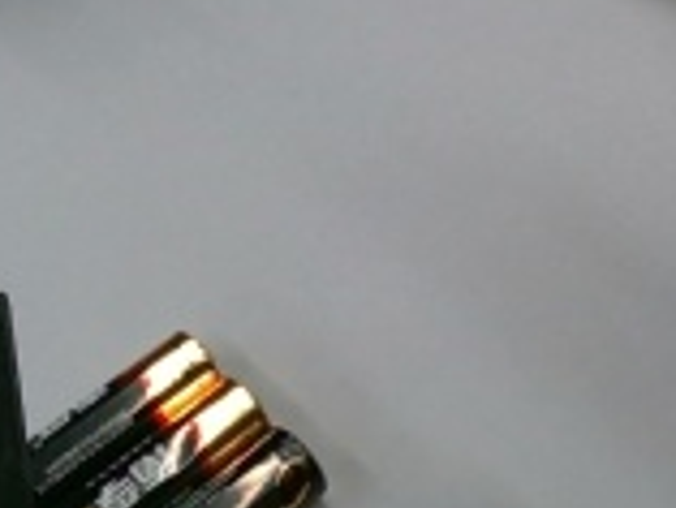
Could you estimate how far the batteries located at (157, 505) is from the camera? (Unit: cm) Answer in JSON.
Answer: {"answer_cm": 15}
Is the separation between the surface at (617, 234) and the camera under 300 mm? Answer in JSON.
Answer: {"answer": true}
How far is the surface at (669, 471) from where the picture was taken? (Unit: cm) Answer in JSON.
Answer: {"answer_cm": 15}
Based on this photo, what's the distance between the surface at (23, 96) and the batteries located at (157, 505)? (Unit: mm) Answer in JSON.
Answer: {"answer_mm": 129}
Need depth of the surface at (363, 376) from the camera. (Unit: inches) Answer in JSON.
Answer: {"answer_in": 7}
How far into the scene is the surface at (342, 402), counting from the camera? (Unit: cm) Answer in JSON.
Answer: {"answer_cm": 17}
